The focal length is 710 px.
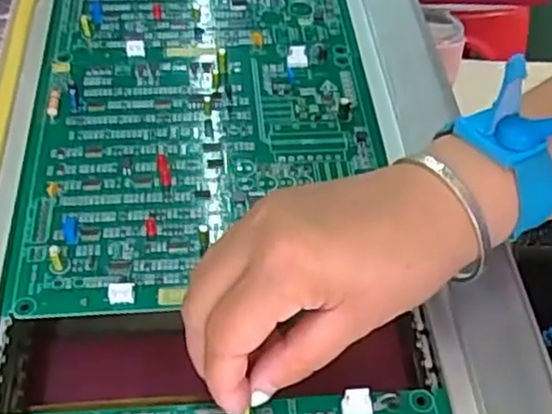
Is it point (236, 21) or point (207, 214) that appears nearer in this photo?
point (207, 214)

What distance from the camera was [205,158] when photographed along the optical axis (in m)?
0.382

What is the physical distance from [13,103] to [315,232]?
0.222 meters

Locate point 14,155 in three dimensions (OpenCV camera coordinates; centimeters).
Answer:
(-13.6, -2.6, 36.8)

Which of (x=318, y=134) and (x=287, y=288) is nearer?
(x=287, y=288)

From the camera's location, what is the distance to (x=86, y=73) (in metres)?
0.424

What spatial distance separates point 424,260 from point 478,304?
0.067 metres

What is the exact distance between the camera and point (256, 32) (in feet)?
1.491

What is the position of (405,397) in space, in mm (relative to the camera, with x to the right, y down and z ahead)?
(55, 81, 294)

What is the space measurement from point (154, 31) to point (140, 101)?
0.068 metres

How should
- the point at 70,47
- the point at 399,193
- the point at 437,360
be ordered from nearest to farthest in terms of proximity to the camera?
the point at 399,193 → the point at 437,360 → the point at 70,47

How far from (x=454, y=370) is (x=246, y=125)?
180mm

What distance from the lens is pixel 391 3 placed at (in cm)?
45.8

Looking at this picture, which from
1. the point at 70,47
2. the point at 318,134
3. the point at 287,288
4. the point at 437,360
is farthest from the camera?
the point at 70,47

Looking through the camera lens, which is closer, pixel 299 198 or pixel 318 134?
pixel 299 198

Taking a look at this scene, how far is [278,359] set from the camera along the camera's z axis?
270 mm

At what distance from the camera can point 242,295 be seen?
0.818 ft

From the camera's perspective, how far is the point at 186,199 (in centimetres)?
36.2

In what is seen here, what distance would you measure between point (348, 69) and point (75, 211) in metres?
0.188

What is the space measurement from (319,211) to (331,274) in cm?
2.5

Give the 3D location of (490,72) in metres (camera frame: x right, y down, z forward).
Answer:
(0.239, -0.150, 0.793)

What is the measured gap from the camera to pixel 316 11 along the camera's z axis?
47.6 cm

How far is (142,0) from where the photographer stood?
47.5 centimetres
